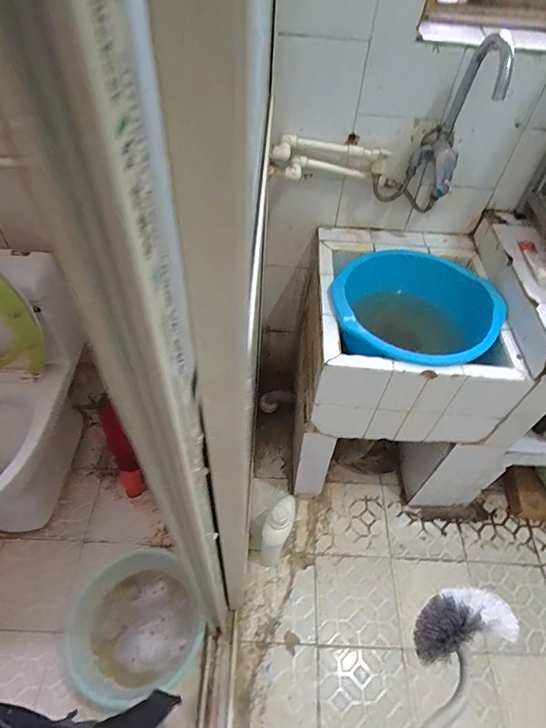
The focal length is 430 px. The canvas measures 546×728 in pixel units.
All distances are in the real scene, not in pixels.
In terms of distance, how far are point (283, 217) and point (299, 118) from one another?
0.299 m

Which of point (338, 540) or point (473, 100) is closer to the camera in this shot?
point (473, 100)

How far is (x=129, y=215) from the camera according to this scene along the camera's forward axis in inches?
6.90

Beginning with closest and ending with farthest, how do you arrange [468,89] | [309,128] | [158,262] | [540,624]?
[158,262] < [468,89] < [309,128] < [540,624]

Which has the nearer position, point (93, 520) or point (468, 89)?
point (468, 89)

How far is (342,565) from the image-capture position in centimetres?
146.1

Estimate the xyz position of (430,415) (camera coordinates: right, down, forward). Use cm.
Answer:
(40.6, 13.2, 109.8)

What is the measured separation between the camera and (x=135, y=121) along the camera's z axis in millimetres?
178

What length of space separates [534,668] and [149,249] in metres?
1.730

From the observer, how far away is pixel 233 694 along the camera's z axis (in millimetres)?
1221

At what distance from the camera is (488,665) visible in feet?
4.328

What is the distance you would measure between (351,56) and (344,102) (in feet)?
0.313

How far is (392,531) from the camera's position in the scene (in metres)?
1.546

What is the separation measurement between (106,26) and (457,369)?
37.65 inches

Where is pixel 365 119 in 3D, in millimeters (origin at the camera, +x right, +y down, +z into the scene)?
(228, -607, 1057)

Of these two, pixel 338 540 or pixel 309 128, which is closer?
pixel 309 128

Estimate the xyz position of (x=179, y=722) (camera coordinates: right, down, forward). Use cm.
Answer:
(-25.8, 98.7, 117.2)

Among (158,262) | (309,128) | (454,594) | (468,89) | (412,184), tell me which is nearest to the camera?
(158,262)

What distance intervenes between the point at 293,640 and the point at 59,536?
2.781 feet

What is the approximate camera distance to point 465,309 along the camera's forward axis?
1.108m

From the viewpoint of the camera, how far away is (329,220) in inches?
51.01

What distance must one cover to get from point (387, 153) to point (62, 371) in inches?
45.67

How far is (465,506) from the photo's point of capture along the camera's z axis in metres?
1.601
